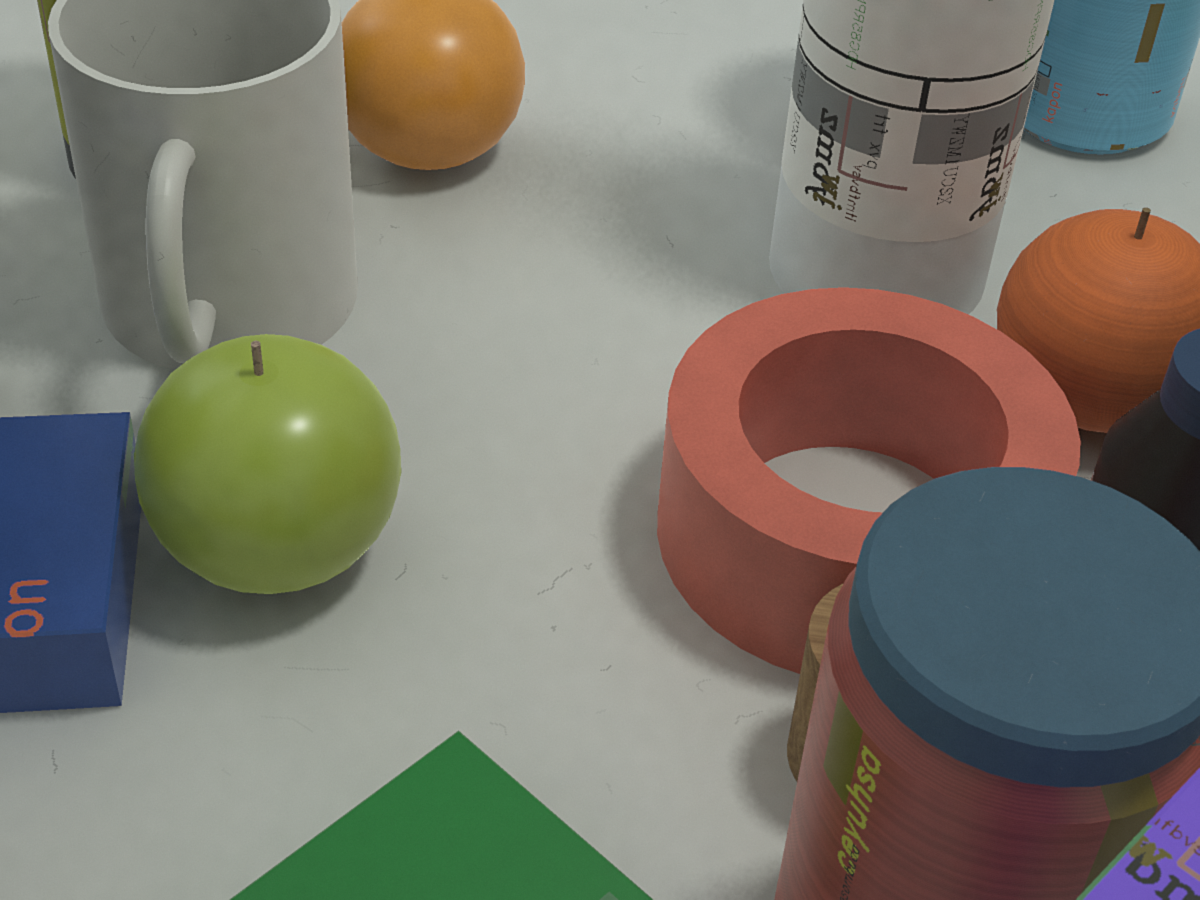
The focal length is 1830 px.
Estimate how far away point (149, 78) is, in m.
0.597
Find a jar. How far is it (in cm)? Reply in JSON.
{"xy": [998, 694], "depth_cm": 33.3}
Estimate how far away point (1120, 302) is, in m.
0.540
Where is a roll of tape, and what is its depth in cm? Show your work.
Position in the image: (829, 395)
Edge pixels: (665, 564), (994, 328)
Size in pixels = sqrt((994 - 665)^2 + (564 - 328)^2) = 405 px
Real size ≈ 12.1 cm
Depth = focal length * real size / size in pixels = 1830 * 12.1 / 405 = 54.7 cm
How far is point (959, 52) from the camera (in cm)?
54.0
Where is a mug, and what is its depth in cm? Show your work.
Position in the image: (212, 157)
Edge pixels: (78, 187), (350, 170)
Size in pixels = sqrt((350 - 78)^2 + (187 - 170)^2) = 273 px
Real size ≈ 8.3 cm
Depth = focal length * real size / size in pixels = 1830 * 8.3 / 273 = 55.6 cm
